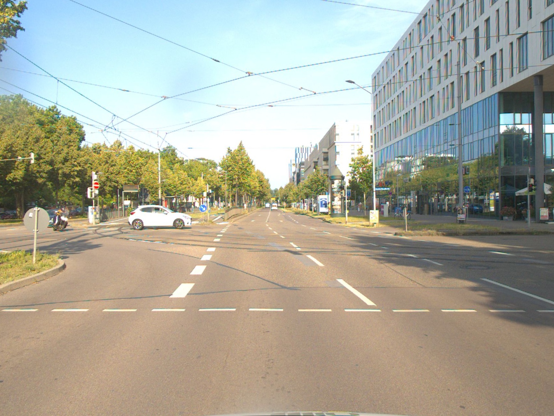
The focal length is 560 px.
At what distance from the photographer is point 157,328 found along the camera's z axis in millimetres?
6969

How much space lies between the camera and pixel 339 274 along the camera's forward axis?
11898 mm

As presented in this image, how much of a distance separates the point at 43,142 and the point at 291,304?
2835 inches

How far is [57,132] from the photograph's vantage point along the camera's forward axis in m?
76.0

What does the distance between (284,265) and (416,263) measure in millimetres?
3298

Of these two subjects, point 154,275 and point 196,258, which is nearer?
point 154,275

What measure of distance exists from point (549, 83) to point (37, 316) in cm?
4681

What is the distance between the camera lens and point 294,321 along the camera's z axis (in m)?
7.20

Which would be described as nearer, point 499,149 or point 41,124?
point 499,149

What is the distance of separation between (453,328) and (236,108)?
66.9 feet

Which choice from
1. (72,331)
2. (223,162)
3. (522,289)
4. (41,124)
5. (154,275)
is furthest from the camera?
(41,124)

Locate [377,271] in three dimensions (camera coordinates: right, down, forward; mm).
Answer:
(2221, 1344, 12378)

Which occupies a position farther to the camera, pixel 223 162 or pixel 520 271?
pixel 223 162

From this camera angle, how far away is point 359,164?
55.3m

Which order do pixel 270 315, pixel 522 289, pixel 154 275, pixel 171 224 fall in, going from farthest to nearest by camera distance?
pixel 171 224 > pixel 154 275 > pixel 522 289 > pixel 270 315

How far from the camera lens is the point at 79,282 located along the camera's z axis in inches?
435

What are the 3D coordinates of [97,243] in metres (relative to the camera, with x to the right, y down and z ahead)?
(-7.32, 1.38, 22.95)

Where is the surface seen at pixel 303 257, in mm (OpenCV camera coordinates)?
(716, 1299, 15386)

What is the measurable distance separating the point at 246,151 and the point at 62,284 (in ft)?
216

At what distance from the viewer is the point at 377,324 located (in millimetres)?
7102

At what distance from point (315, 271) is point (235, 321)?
5248mm

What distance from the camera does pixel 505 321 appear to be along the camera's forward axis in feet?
23.7

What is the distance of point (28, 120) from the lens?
64.8 m
